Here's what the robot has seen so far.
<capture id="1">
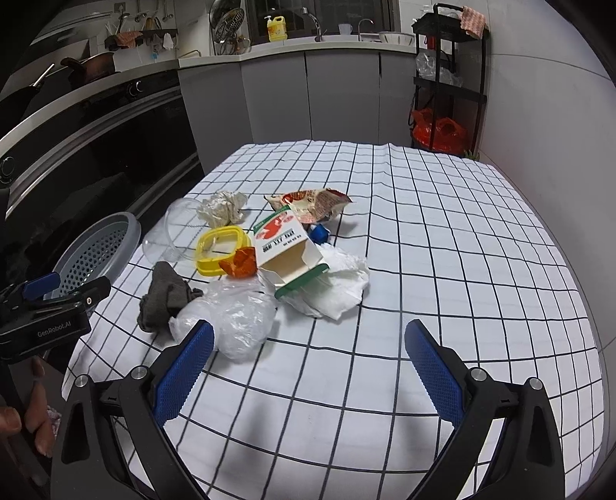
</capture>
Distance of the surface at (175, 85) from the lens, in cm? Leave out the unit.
55.9
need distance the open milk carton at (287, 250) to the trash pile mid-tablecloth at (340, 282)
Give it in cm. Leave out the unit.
5.3
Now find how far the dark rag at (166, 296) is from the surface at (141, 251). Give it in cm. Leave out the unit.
17.9
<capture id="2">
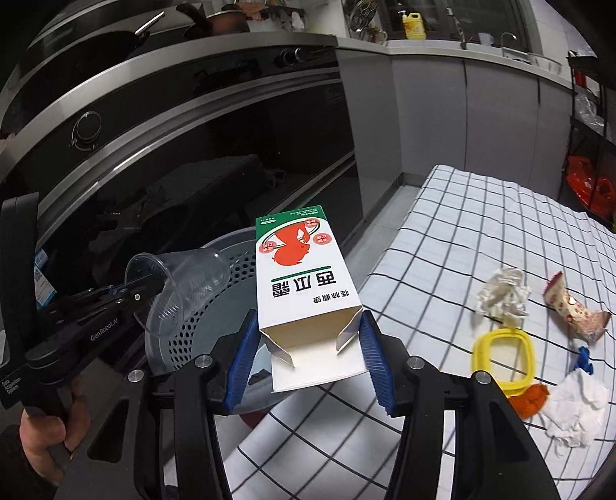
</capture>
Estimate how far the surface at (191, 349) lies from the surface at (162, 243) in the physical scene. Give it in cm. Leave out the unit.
18.5
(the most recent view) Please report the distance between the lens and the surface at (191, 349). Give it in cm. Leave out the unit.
31.7
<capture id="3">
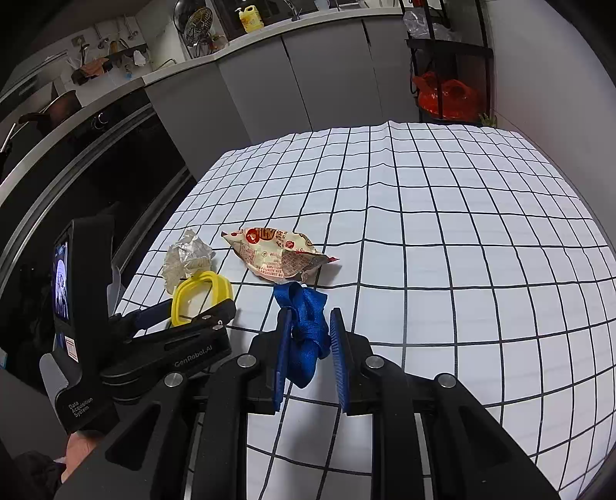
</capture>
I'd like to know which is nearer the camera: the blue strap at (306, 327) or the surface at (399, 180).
blue strap at (306, 327)
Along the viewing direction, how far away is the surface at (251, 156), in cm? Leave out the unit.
43.0
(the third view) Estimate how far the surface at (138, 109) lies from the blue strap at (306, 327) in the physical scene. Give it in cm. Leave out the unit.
84.8
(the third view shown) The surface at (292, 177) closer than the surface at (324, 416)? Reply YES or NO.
NO
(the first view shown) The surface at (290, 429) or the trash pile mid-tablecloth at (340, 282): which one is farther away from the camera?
trash pile mid-tablecloth at (340, 282)
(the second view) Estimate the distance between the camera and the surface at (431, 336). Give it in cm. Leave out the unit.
19.7
